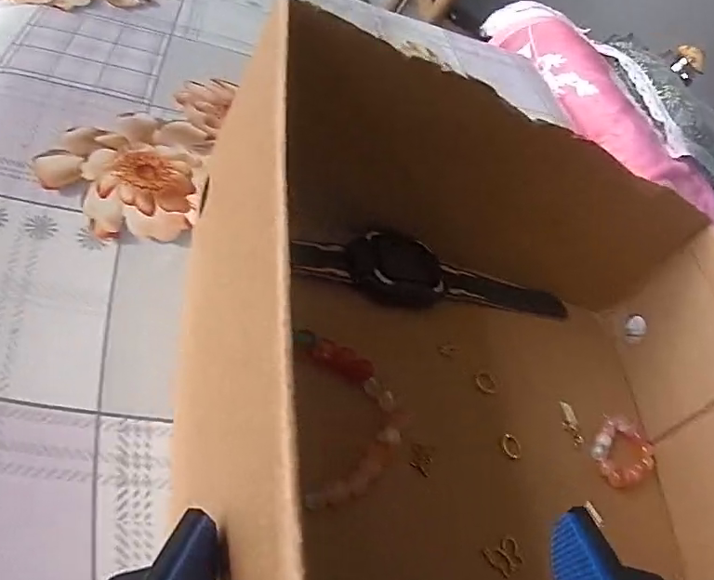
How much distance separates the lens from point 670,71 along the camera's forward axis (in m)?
0.79

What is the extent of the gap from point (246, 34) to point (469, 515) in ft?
1.22

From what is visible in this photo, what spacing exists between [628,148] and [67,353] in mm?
619

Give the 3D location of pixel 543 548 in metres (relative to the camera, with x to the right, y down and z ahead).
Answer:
(0.087, 0.118, 0.235)

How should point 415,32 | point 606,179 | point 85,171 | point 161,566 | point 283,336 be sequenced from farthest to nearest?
point 415,32, point 606,179, point 85,171, point 283,336, point 161,566

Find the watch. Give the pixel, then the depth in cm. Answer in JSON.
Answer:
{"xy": [395, 266], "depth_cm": 28.4}

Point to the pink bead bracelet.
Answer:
[625, 451]

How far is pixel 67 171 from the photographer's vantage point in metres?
0.24

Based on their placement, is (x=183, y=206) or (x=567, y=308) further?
(x=567, y=308)

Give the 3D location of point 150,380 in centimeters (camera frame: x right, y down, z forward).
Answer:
(-7.9, 3.2, 20.6)

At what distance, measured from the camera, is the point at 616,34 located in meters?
1.92

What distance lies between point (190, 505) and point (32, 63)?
0.902ft

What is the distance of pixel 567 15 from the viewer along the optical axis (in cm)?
189.0

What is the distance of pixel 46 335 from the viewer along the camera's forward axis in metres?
0.19

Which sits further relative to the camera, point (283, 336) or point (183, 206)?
point (183, 206)

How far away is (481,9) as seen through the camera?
0.95 meters

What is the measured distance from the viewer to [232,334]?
0.14 meters

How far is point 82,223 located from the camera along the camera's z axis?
0.23 m

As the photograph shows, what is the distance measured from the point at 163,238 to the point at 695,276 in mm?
309

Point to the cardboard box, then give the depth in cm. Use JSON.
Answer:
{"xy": [242, 349], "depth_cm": 13.0}
